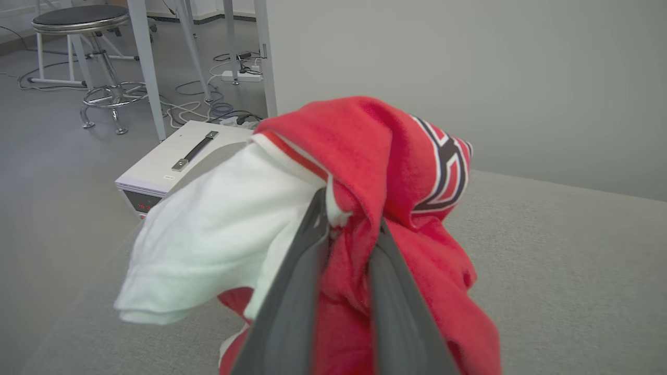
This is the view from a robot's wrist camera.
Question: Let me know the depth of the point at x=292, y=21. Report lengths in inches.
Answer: roughly 21.6 in

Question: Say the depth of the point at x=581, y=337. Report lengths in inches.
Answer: roughly 9.3 in

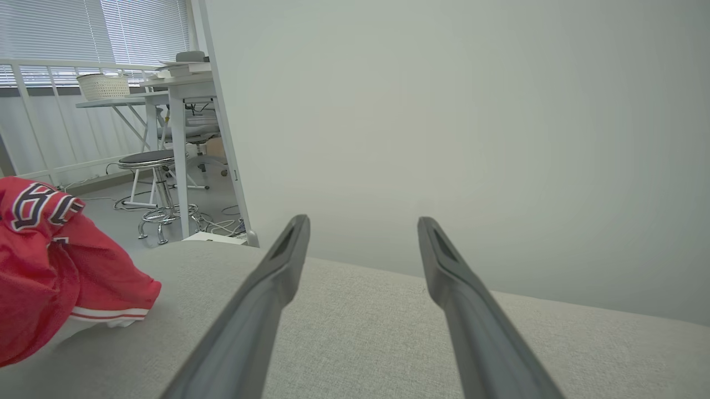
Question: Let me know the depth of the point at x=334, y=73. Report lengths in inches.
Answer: roughly 23.5 in

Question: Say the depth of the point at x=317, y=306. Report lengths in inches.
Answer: roughly 15.2 in

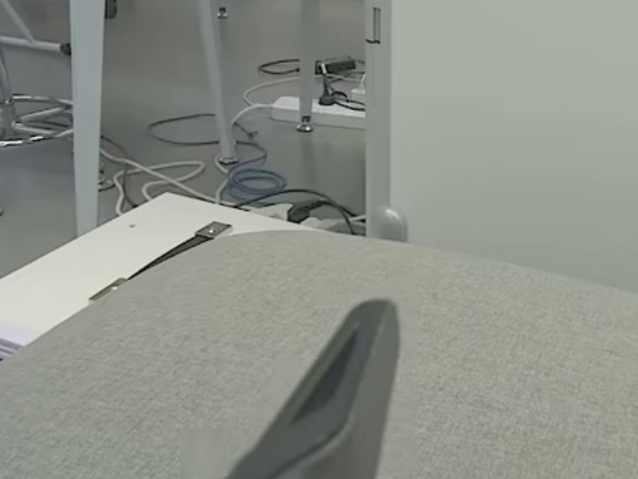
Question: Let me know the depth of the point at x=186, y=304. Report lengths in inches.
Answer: roughly 17.7 in

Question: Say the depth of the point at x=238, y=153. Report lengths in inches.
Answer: roughly 64.1 in

